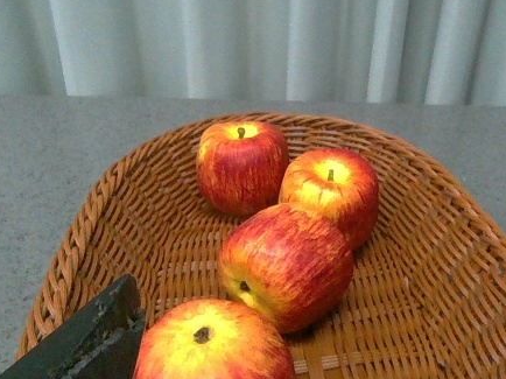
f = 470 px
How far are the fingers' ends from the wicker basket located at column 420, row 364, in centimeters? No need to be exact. Looks like 18 centimeters.
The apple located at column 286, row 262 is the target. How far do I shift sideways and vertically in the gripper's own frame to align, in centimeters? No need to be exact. It's 1 centimeter left and 8 centimeters down in the gripper's frame.
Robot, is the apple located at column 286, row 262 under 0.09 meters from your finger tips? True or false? False.
